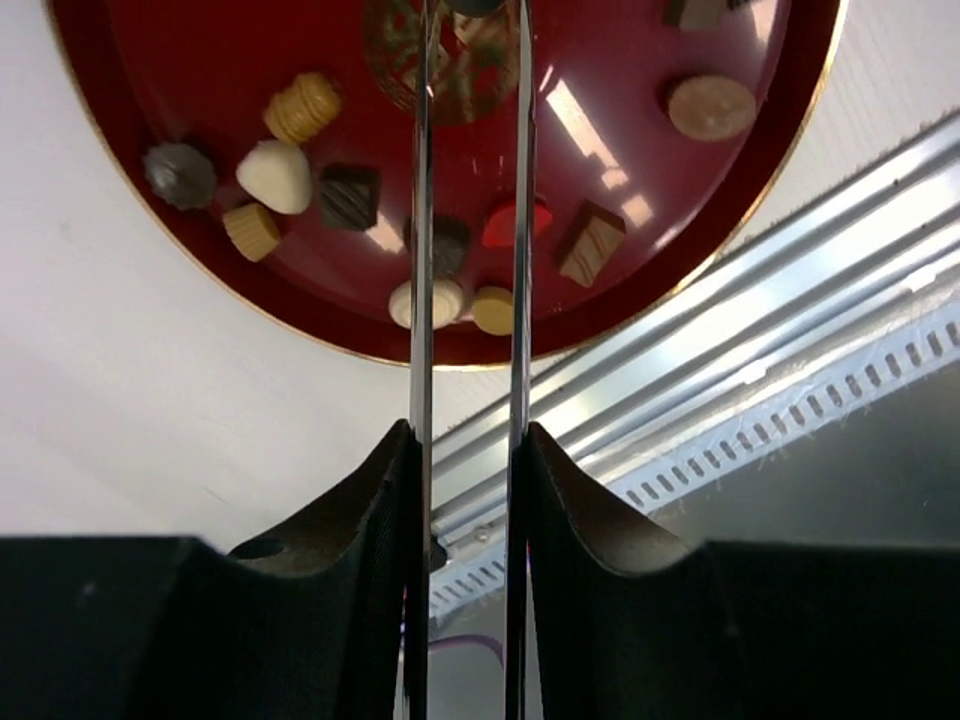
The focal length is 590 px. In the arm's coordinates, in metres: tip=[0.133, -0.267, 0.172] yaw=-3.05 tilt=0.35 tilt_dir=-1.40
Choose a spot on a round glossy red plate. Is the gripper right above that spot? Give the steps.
Round glossy red plate: at (185, 71)
Spot straight below the gripper: (480, 243)
Gap right in the picture: about -0.129 m
Gap up in the picture: about 0.073 m
Picture right, in the arm's axes = (cos(yaw), sin(yaw)) = (cos(-3.05), sin(-3.05)) = (-0.996, -0.091)
Picture up, in the arm's axes = (-sin(yaw), cos(yaw)) = (0.091, -0.996)
Move = gap right * picture right + gap up * picture up = -0.129 * (-0.996, -0.091) + 0.073 * (0.091, -0.996) = (0.135, -0.061) m
Target = tip + move = (0.133, -0.267) + (0.135, -0.061) = (0.268, -0.328) m
Distance to move = sqrt(0.135^2 + (-0.061)^2) = 0.148 m
Lined up (within 0.02 m)? 0.148 >= 0.02, so no
